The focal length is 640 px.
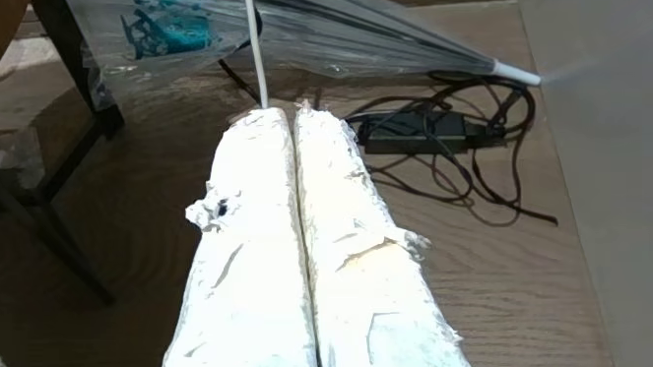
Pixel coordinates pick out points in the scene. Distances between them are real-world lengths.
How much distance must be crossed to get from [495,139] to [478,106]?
0.155 feet

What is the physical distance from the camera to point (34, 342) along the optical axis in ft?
2.21

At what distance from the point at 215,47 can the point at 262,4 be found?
7.1cm

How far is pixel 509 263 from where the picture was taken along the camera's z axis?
2.436ft

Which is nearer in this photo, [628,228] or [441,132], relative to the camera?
[628,228]

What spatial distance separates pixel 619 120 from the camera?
0.65 m

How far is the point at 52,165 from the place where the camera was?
2.340ft

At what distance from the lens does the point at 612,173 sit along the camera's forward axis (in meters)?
0.67

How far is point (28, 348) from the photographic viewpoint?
0.67 m

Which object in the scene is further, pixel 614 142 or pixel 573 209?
pixel 573 209

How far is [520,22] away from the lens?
2.853 feet

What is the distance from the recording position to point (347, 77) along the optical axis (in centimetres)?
82.2

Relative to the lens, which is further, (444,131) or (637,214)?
(444,131)

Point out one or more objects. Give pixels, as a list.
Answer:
- clear umbrella (283, 23)

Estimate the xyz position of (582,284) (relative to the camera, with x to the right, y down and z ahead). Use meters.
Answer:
(0.272, 0.110, 0.735)

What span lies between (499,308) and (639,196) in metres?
0.19

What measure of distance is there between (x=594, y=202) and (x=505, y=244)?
3.98 inches

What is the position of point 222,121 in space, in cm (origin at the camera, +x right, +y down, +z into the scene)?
(-13.6, -7.9, 80.2)
